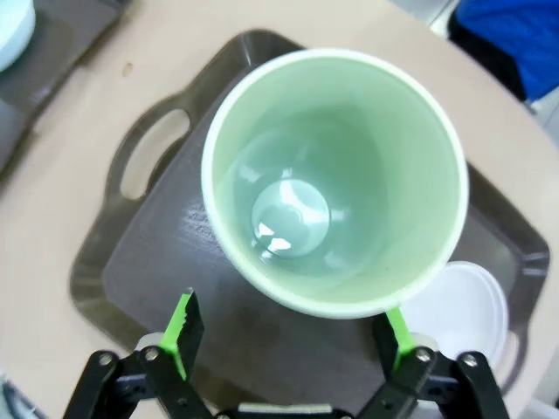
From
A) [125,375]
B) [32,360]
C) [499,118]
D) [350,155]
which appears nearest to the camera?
[125,375]

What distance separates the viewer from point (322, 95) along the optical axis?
4.80 inches

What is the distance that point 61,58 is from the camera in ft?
0.814

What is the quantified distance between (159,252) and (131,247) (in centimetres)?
2.5

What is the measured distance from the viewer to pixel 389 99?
0.109 metres

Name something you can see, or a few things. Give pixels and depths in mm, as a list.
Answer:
- mint tumbler (332, 175): 197 mm
- white bowl (460, 309): 244 mm

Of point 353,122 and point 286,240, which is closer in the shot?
point 353,122

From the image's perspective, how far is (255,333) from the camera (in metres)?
0.243

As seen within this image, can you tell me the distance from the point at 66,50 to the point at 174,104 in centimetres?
17.2

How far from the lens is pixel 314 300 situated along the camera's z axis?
0.301 feet

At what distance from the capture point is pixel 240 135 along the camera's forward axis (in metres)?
0.117

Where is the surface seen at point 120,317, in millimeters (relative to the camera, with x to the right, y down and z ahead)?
(-134, 84, 229)

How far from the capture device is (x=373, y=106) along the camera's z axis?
119 mm

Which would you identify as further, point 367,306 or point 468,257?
point 468,257

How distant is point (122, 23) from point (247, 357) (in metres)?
0.349

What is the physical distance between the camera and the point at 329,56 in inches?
3.81

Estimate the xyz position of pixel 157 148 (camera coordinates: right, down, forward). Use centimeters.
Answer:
(-10.8, -5.7, 25.3)

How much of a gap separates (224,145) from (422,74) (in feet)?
0.892
